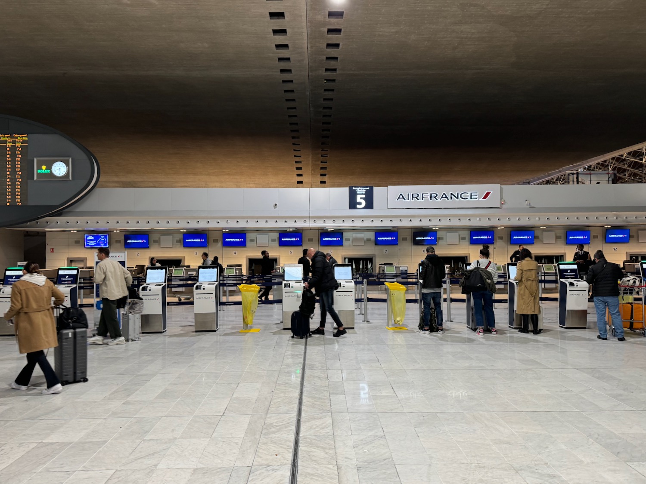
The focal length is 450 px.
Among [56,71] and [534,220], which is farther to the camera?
[534,220]

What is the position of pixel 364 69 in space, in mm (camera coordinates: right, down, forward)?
(963, -4043, 10516)

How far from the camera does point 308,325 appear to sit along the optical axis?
822cm

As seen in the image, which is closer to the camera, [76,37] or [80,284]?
[76,37]

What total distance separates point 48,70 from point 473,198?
468 inches

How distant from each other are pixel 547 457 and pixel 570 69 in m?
10.3

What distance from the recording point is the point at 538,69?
35.1 feet

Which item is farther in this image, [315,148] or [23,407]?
[315,148]

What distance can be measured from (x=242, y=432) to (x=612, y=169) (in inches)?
1802

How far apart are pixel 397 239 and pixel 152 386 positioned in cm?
1278

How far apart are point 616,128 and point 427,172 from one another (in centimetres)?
798

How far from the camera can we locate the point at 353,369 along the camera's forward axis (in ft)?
19.5

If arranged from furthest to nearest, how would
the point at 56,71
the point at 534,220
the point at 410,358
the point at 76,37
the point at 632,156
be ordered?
the point at 632,156 → the point at 534,220 → the point at 56,71 → the point at 76,37 → the point at 410,358

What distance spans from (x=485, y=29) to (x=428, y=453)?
8202 mm

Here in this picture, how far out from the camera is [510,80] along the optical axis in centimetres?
1131

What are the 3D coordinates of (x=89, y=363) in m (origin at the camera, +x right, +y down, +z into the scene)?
(-3.38, 1.76, 6.49)

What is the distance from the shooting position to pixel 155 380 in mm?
5539

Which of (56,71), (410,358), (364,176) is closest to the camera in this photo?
(410,358)

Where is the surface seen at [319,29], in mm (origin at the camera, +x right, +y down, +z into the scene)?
(-70, -4085, 8625)

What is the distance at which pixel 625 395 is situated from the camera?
472cm

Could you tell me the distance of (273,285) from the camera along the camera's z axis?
1448 cm

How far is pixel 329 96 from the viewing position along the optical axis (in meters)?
12.0

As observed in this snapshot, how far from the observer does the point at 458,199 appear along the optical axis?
13656 millimetres
